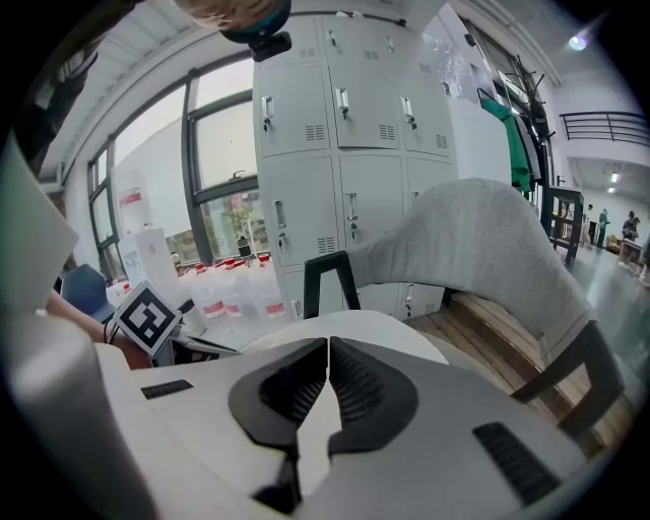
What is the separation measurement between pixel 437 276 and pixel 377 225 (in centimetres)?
34.7

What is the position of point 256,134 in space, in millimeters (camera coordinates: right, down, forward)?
(-286, -499, 470)

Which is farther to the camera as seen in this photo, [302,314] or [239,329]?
[239,329]

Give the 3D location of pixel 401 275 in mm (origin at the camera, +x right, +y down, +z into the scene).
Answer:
(201, 40, 403)

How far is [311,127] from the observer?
48.2 cm

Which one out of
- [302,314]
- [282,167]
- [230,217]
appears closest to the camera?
[282,167]

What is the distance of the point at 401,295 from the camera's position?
0.753 meters

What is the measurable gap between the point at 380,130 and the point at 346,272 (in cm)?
60.0

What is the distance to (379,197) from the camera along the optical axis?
0.595 metres

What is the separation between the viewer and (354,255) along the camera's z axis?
0.382 m

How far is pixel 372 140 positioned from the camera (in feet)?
1.686

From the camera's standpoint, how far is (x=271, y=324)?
3.089 ft

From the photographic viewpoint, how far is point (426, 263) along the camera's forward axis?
1.206 feet

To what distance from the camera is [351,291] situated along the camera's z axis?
41.5 cm

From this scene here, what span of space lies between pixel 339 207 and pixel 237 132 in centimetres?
130.4

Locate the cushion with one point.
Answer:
[345,330]

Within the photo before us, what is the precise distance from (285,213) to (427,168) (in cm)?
65.7

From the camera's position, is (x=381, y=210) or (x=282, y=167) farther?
(x=381, y=210)
